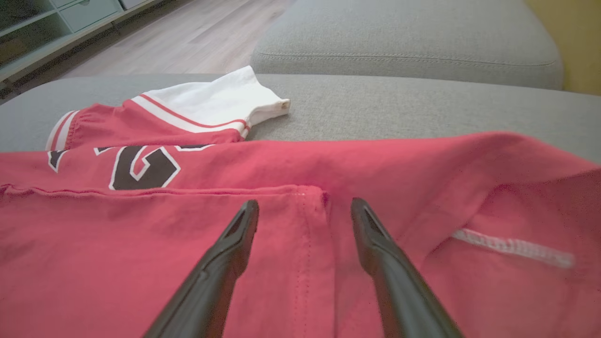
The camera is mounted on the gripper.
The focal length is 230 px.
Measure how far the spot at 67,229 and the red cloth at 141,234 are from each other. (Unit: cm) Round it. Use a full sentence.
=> The red cloth at 141,234 lies at a distance from the spot at 67,229 of about 5cm.
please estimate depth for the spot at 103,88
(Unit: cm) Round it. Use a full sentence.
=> The spot at 103,88 has a depth from the camera of 32cm.
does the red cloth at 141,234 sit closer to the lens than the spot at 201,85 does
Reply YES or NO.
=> YES
